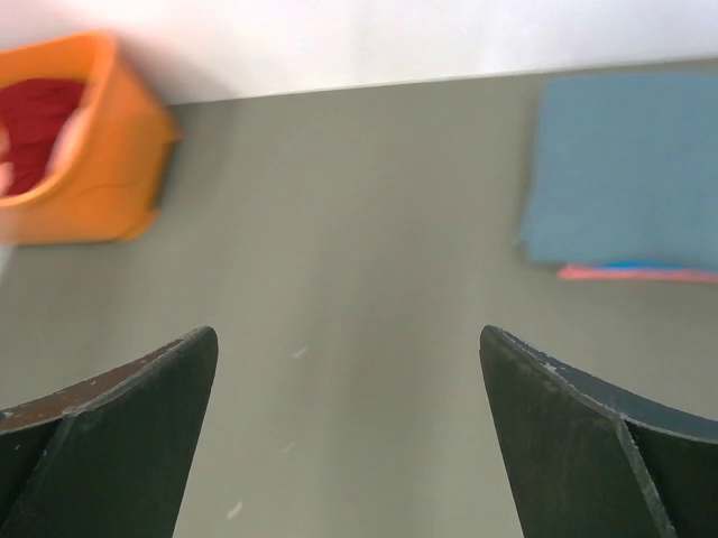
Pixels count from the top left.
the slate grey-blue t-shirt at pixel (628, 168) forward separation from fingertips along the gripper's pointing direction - 30 cm
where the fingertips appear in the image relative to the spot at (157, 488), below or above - above
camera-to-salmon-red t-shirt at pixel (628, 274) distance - 45 cm
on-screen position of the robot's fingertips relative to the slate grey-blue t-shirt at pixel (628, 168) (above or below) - below
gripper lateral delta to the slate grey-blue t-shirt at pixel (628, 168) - 29 cm right
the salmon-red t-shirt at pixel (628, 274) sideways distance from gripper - 28 cm right
